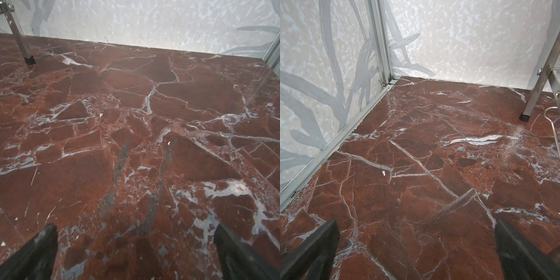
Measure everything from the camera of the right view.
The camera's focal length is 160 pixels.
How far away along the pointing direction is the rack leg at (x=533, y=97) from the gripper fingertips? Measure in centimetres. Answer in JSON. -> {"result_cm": 19.6}
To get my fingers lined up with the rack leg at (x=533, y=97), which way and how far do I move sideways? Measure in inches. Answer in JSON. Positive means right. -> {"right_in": 7.7}
